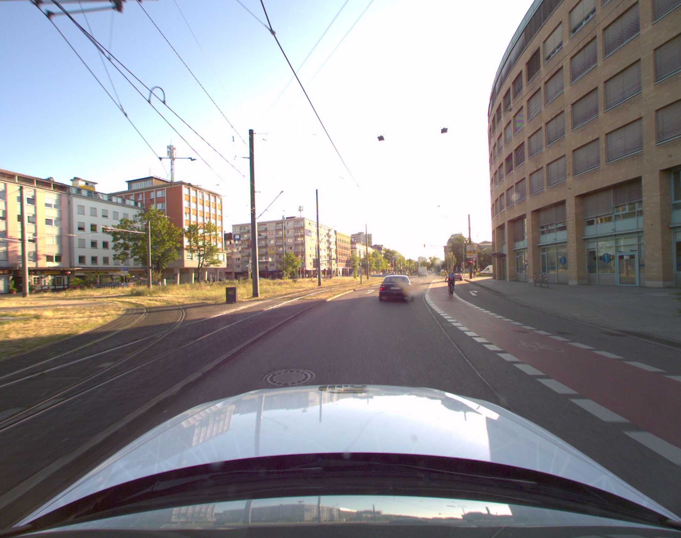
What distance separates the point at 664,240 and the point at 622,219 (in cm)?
331

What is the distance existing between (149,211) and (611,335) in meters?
76.2

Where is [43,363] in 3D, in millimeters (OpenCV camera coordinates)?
(-5600, 1767, 5557)

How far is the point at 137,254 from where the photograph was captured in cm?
5053

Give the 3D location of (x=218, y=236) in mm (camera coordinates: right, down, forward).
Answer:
(-27473, -7115, 66429)

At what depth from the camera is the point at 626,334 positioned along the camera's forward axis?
7.45 m

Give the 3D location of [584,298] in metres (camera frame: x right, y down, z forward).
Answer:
(11.99, 1.45, 14.73)

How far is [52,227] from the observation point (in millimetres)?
48658

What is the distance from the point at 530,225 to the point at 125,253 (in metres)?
68.8

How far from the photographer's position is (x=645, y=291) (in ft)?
53.1

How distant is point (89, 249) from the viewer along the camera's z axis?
53.5 m

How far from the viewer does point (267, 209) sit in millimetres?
19973

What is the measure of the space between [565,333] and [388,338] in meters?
4.58

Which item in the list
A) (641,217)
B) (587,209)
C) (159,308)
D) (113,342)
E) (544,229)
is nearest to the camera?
(113,342)

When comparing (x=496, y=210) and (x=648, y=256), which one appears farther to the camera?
(x=496, y=210)

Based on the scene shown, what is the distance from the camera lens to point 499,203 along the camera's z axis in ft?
126

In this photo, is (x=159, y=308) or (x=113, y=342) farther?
(x=159, y=308)

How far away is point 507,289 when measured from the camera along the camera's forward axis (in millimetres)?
22534

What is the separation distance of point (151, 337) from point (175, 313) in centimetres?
548

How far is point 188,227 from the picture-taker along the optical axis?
63.0 metres

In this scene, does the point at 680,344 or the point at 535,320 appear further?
the point at 535,320

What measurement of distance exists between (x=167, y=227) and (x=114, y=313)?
49.0 meters

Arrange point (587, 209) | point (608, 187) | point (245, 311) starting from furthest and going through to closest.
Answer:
point (587, 209) > point (608, 187) > point (245, 311)
